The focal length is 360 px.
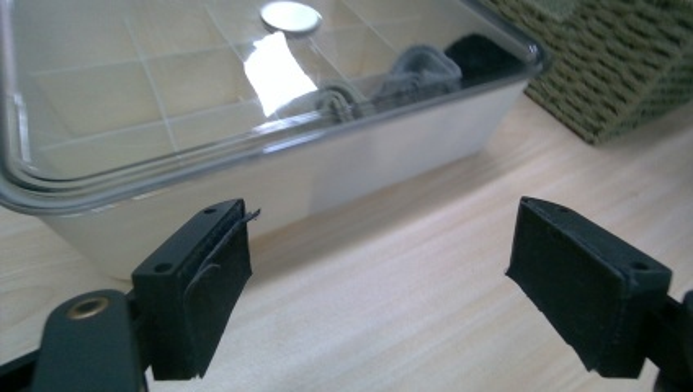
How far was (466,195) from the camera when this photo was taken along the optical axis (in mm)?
254

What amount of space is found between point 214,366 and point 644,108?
1.263 feet

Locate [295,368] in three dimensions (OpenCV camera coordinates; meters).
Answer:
(-0.025, 0.083, 0.169)

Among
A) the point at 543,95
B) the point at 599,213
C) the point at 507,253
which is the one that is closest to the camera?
the point at 507,253

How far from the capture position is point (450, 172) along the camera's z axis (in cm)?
26.6

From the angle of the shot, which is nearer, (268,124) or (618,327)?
(618,327)

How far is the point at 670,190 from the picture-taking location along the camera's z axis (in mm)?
293

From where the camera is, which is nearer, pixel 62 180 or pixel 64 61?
pixel 62 180

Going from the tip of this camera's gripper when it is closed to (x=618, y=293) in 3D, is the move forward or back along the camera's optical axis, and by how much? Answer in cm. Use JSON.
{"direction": "back", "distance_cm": 5.1}

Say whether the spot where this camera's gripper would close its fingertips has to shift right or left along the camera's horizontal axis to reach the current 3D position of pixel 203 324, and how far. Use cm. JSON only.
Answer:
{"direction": "left", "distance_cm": 3.8}

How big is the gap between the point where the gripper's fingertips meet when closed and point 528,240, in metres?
0.044

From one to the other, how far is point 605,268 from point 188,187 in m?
0.140

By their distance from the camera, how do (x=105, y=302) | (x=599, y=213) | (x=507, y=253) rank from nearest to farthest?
(x=105, y=302) < (x=507, y=253) < (x=599, y=213)

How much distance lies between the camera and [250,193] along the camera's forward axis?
0.173 metres

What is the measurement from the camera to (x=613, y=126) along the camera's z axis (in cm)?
29.5

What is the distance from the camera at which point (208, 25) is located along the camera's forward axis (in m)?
0.279

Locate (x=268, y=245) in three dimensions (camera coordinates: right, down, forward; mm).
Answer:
(-46, 29, 206)

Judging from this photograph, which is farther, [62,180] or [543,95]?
[543,95]

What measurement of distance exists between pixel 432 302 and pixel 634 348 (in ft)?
0.450

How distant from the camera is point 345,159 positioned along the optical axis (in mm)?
191

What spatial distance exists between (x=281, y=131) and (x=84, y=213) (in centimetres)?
8.2

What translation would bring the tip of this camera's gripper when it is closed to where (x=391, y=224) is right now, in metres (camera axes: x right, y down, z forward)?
(0.019, 0.011, 0.116)

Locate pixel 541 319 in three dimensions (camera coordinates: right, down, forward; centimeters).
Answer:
(11.2, 7.1, 20.2)

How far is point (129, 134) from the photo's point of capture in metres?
0.186

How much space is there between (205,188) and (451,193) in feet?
0.555

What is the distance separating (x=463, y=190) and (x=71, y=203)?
0.739 ft

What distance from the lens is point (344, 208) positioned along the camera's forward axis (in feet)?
0.757
